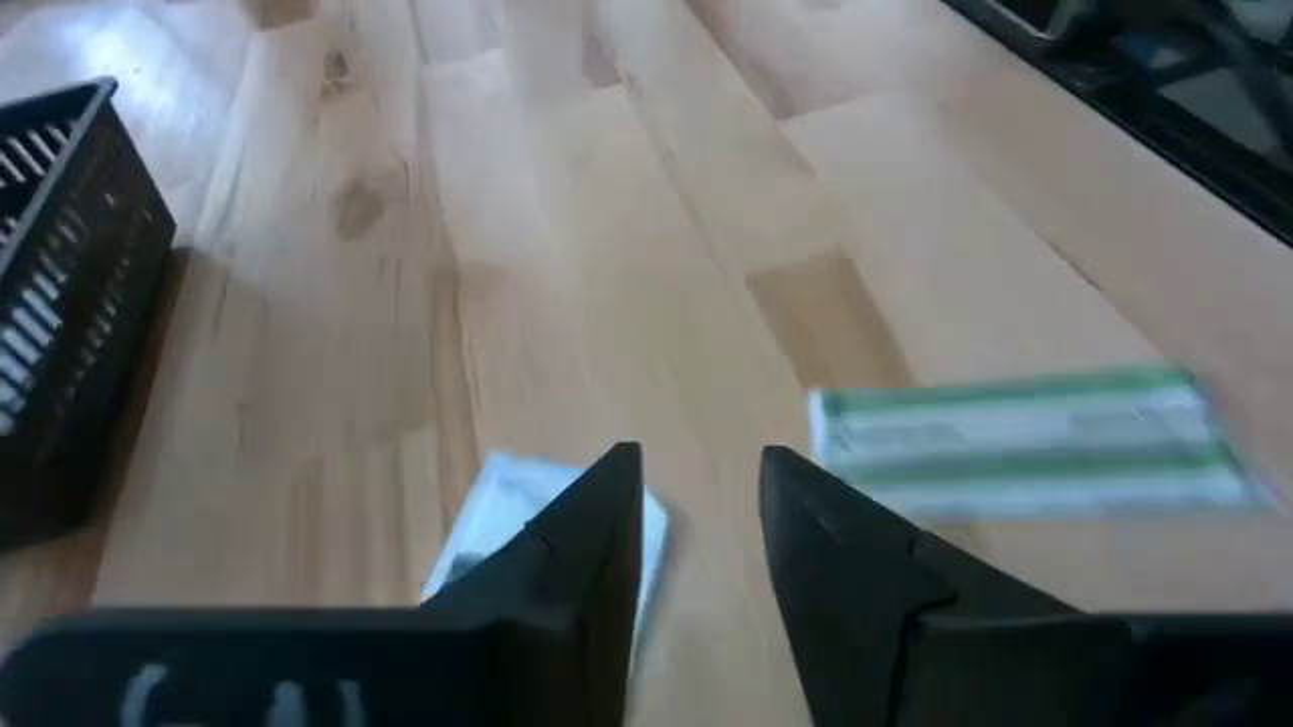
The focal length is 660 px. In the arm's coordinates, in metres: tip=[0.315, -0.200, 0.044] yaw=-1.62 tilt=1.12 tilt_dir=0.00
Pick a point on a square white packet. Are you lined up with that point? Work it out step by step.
Square white packet: at (506, 493)
Where the gripper would land if lowered vertically: (718, 578)
Error right in the image ≈ -0.048 m
Error up in the image ≈ 0.024 m
Image right, in the arm's axes = (cos(yaw), sin(yaw)) = (cos(-1.62), sin(-1.62)) = (-0.049, -0.999)
Image up, in the arm's axes = (-sin(yaw), cos(yaw)) = (0.999, -0.049)
Move = error right × image right + error up × image up = -0.048 × (-0.049, -0.999) + 0.024 × (0.999, -0.049) = (0.026, 0.047) m
Target = tip + move = (0.315, -0.200) + (0.026, 0.047) = (0.341, -0.153) m
Distance to move = √(0.026² + 0.047²) = 0.054 m
Lined up (within 0.02 m)? 0.054 ≥ 0.02, so no
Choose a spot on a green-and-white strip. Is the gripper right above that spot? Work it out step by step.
Green-and-white strip: at (1035, 439)
Where the gripper would land if lowered vertically: (718, 578)
Error right in the image ≈ 0.071 m
Error up in the image ≈ 0.026 m
Image right, in the arm's axes = (cos(yaw), sin(yaw)) = (cos(-1.62), sin(-1.62)) = (-0.049, -0.999)
Image up, in the arm's axes = (-sin(yaw), cos(yaw)) = (0.999, -0.049)
Move = error right × image right + error up × image up = 0.071 × (-0.049, -0.999) + 0.026 × (0.999, -0.049) = (0.022, -0.072) m
Target = tip + move = (0.315, -0.200) + (0.022, -0.072) = (0.337, -0.272) m
Distance to move = √(0.022² + (-0.072)²) = 0.075 m
Lined up (within 0.02 m)? 0.075 ≥ 0.02, so no
